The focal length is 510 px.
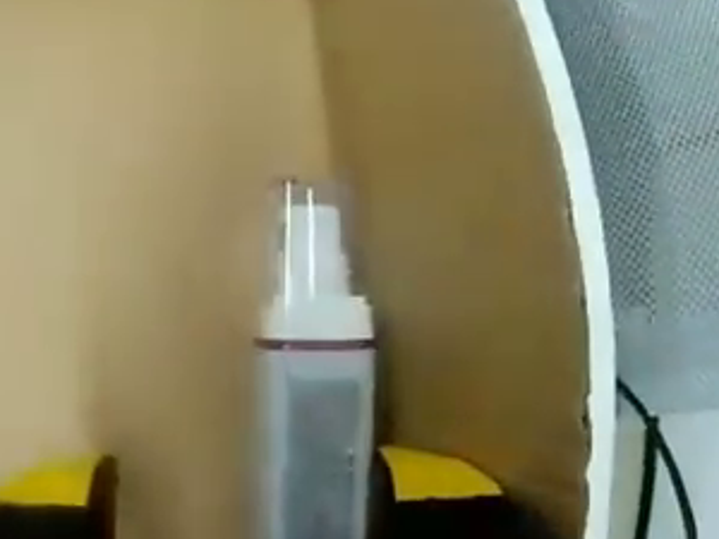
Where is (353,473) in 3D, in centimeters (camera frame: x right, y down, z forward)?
(0.0, 4.9, 11.6)

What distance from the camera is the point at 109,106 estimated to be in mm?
127

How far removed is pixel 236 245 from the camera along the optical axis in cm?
13.9

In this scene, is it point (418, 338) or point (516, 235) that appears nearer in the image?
point (516, 235)

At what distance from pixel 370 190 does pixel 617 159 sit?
184mm

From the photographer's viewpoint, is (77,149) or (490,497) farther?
(77,149)

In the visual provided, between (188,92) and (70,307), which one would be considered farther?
(188,92)

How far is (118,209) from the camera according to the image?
0.411 feet

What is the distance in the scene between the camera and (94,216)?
122 millimetres

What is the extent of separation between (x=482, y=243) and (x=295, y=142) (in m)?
0.079

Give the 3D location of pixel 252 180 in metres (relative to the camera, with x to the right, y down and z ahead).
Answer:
(-0.031, -0.026, 0.144)

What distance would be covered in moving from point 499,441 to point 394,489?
0.023 meters

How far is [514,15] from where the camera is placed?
0.078 metres

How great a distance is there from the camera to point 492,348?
9.4cm

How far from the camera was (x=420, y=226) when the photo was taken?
11.4 centimetres

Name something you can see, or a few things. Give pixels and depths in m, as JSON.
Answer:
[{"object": "small spray bottle", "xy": [312, 430], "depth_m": 0.114}]

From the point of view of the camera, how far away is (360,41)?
130 mm
